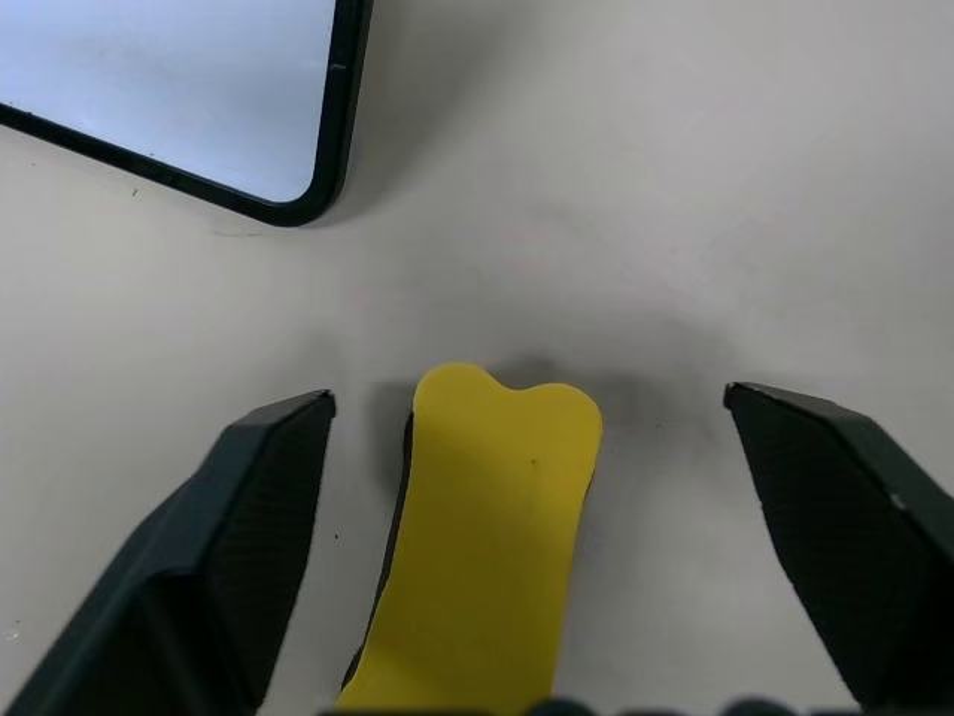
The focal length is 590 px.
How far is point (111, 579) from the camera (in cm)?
6.0
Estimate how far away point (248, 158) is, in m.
0.114
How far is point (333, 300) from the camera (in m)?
0.125
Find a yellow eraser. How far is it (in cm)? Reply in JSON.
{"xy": [492, 524], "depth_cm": 9.7}
